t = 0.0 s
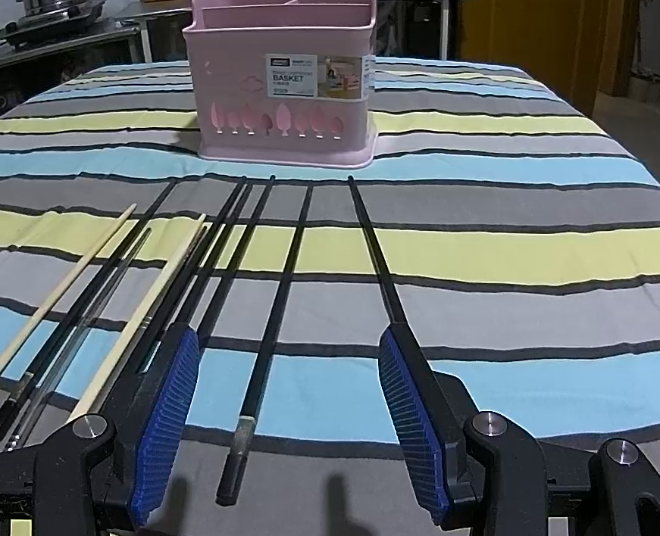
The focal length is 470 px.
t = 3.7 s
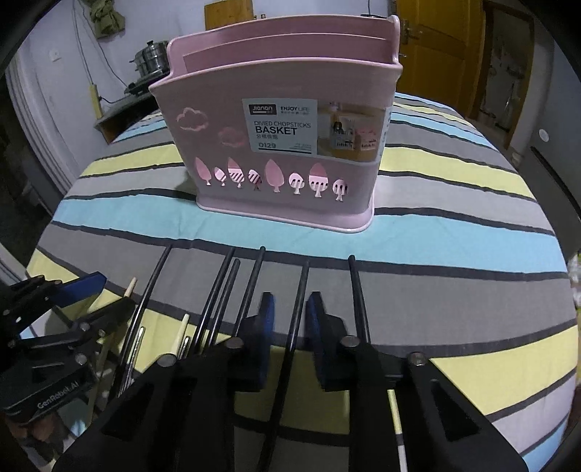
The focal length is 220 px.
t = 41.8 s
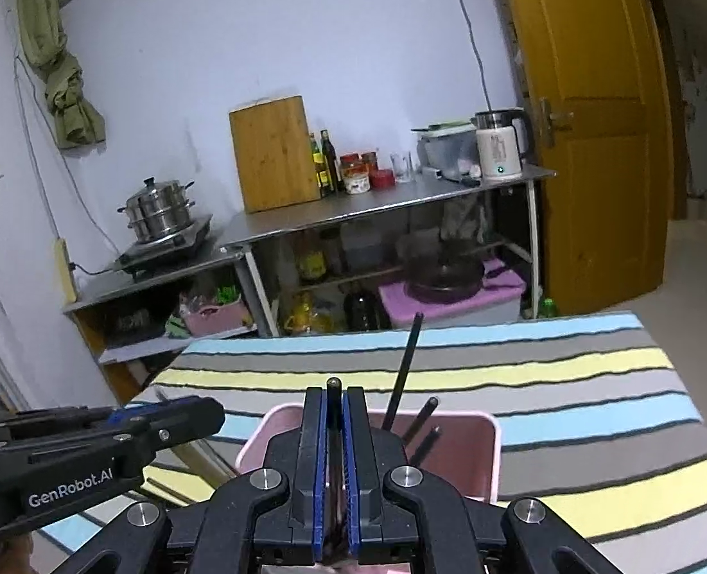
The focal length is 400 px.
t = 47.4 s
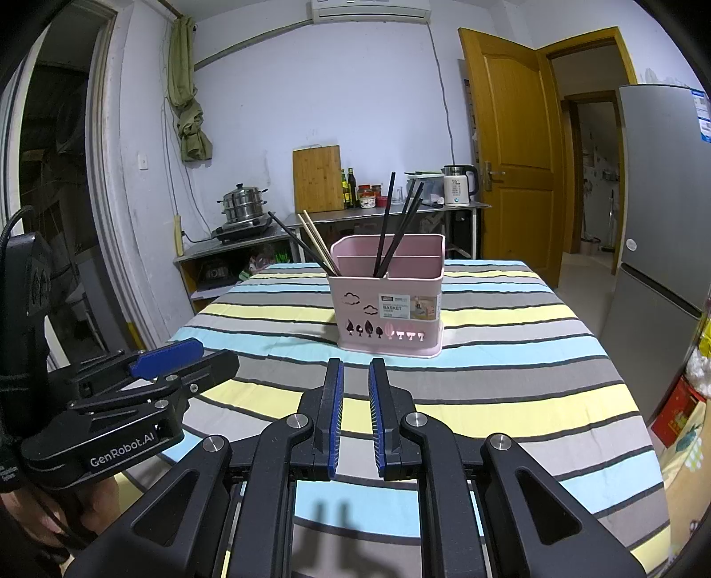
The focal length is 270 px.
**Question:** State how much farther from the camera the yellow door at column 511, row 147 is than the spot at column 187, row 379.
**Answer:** 47.7 inches

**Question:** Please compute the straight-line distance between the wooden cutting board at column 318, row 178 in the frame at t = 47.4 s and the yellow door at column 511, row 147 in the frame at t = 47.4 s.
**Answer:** 50.4 inches

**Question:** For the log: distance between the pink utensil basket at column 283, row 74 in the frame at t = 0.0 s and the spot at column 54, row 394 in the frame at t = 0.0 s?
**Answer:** 10.2 inches

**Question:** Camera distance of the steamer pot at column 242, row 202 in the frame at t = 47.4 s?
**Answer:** 54.5 inches

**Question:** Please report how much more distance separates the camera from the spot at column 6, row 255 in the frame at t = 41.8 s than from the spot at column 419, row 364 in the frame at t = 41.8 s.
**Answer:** 15.9 inches

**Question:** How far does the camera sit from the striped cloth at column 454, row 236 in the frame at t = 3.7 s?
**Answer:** 5.3 inches

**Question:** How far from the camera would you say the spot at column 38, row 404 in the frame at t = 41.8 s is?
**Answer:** 38.3 inches

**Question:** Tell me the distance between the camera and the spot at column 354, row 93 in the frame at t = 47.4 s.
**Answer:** 56.9 inches

